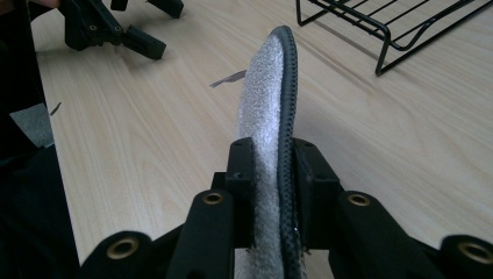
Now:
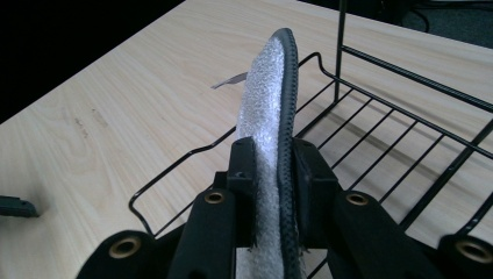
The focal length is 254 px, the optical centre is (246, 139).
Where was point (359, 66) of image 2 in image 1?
out of view
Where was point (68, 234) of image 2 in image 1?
[207, 25]
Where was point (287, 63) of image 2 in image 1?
moved
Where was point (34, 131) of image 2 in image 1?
out of view
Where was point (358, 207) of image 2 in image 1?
on the gripper
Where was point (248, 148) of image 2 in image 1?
on the gripper
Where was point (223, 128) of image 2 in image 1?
out of view
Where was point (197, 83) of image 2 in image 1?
out of view
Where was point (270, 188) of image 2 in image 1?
moved
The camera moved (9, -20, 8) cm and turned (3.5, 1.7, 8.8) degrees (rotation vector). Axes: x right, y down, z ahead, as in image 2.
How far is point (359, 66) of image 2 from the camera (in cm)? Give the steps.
Same point in image 1: out of view, so can't triangulate
Estimated depth ~ 26.3 cm
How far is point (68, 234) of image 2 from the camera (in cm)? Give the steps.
Same point in image 1: (207, 25)
Lens distortion: small
Corrected for the turn = (207, 25) rotated by (-3.5, -1.7, -8.8) degrees = (185, 50)
Shift in y = 50 - 234 = -184 px
Pixels from centre = 50 - 139 = -89 px
Depth = (focal length * move down - pixels from centre * move ahead) / shift = (254 * (-20) - (-89) * 8) / (-184) = (-5080 - (-712)) / (-184) = -4368 / (-184) = 23.7 cm
